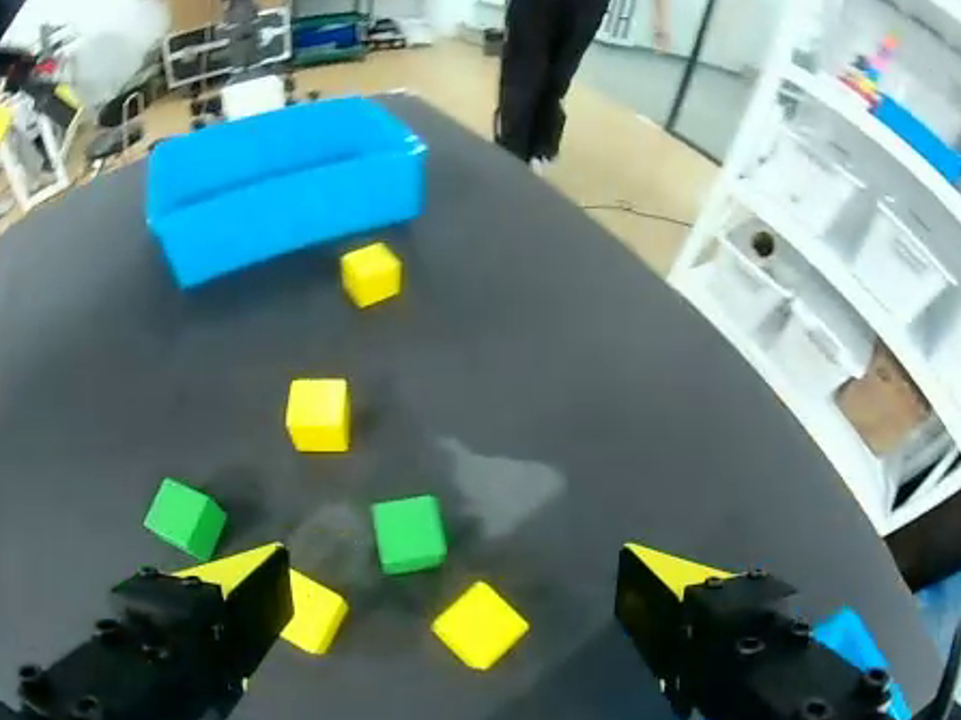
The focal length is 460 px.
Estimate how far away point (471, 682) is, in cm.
18.7
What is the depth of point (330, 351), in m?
0.29
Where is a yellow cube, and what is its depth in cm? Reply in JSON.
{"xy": [482, 624], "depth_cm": 17.8}
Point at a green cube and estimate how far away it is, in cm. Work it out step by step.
Position in the image: (409, 536)
Opposite edges: (376, 541), (442, 530)
Apparent size = sqrt((442 - 376)^2 + (541 - 530)^2) = 67 px
Physical size ≈ 3.0 cm
Depth = focal length * physical size / apparent size = 460 * 3.0 / 67 = 20.6 cm
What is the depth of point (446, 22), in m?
3.36
